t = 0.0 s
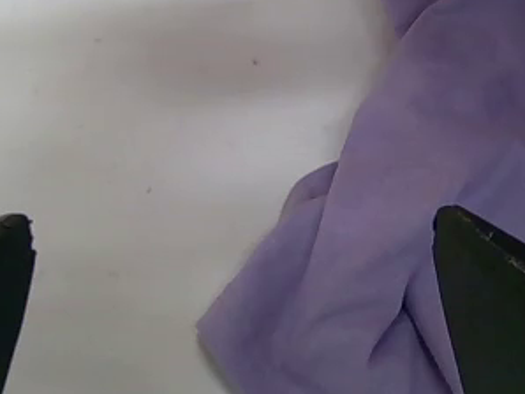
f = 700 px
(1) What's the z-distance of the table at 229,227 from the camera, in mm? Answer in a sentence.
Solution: Its depth is about 307 millimeters.
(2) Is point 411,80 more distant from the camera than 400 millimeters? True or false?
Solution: false
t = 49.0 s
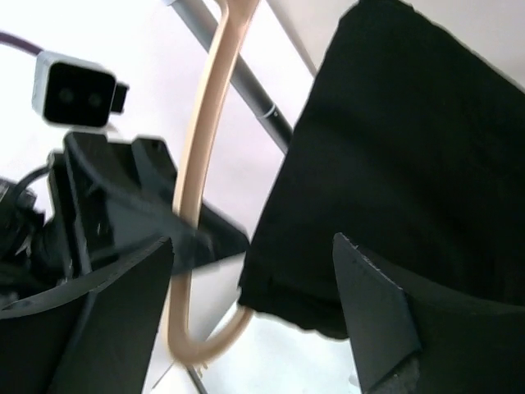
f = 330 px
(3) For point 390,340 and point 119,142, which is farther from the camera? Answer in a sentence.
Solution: Point 119,142 is the farther one.
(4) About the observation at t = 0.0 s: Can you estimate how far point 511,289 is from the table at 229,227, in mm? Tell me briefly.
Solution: About 209 millimeters apart.
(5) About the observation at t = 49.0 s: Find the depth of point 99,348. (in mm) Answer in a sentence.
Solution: I'd estimate 84 millimeters.
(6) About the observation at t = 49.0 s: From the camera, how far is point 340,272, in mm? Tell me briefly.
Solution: About 135 millimeters from the camera.
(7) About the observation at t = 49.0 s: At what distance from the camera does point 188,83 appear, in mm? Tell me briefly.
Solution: About 614 millimeters.
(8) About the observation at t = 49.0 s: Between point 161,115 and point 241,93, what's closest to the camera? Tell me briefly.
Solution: Going with point 241,93.
